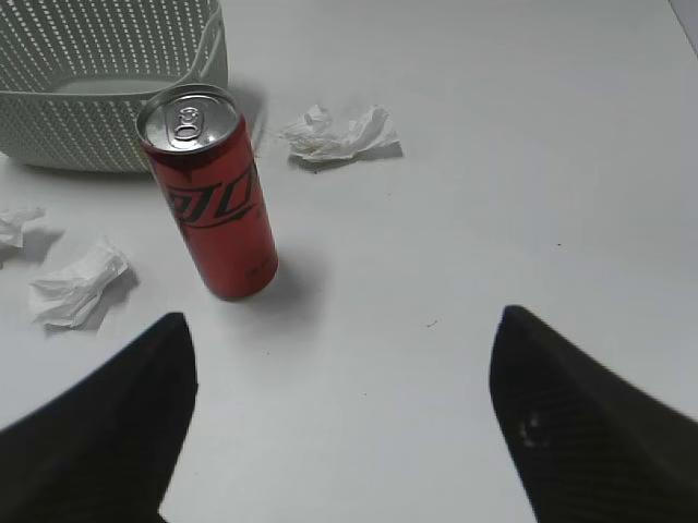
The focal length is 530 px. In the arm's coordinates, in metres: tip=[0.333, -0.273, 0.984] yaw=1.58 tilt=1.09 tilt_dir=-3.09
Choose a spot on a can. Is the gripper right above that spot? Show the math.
Can: pixel (218, 207)
Spot straight below the gripper: below the picture
Error right in the picture ≈ -0.080 m
Error up in the picture ≈ 0.152 m
Picture right, in the arm's axes = (cos(yaw), sin(yaw)) = (cos(1.58), sin(1.58)) = (-0.009, 1.000)
Picture up, in the arm's axes = (-sin(yaw), cos(yaw)) = (-1.000, -0.009)
Move = error right · picture right + error up · picture up = -0.080 · (-0.009, 1.000) + 0.152 · (-1.000, -0.009) = (-0.151, -0.081) m
Target = tip + move = (0.333, -0.273) + (-0.151, -0.081) = (0.182, -0.354) m
Distance to move = √((-0.151)² + (-0.081)²) = 0.171 m
Lined up (within 0.02 m)? 0.171 ≥ 0.02, so no
